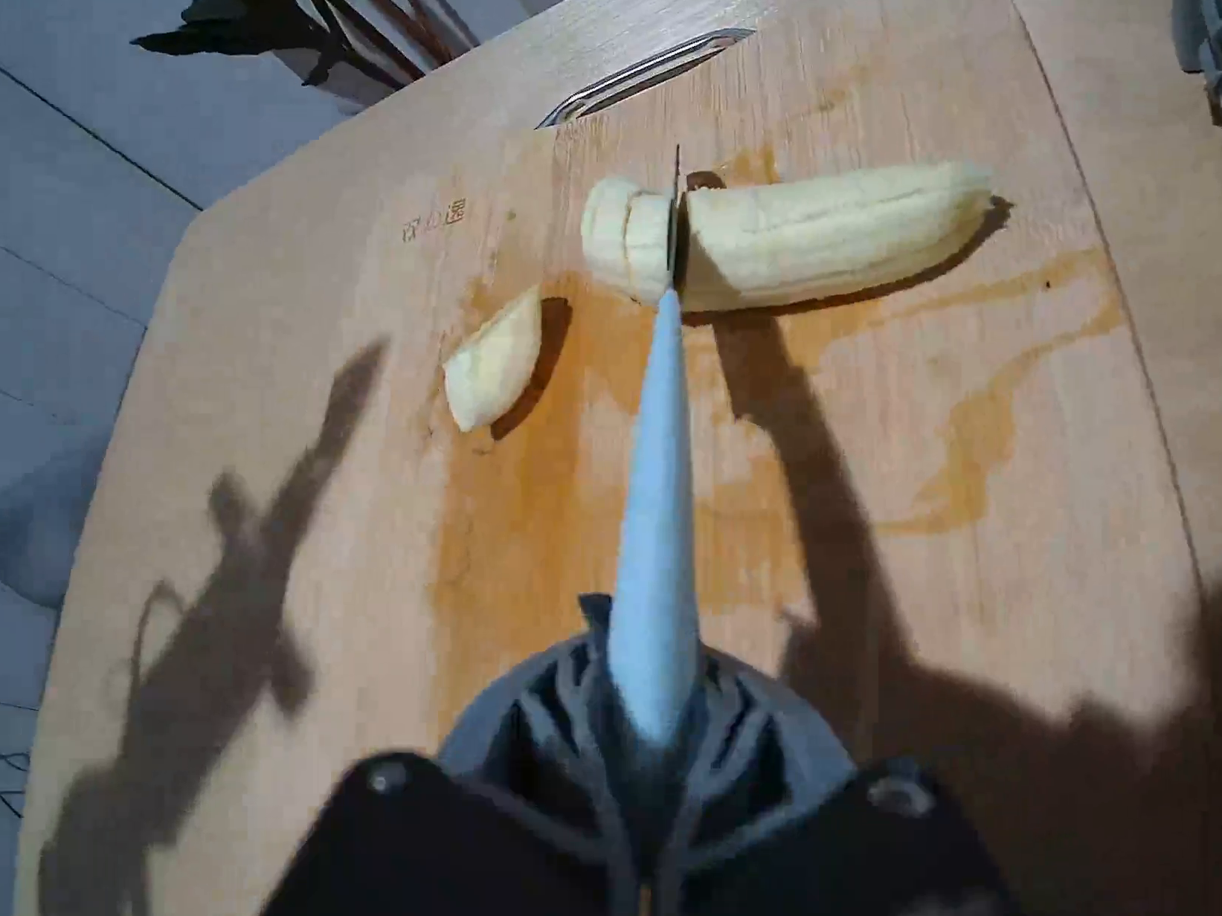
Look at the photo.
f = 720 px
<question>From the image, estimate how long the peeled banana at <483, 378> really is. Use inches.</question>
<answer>1.4in</answer>
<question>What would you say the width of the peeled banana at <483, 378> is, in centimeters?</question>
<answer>2.2cm</answer>
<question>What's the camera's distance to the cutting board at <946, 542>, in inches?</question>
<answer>5.8in</answer>
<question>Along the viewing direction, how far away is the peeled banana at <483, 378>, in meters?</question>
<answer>0.209m</answer>
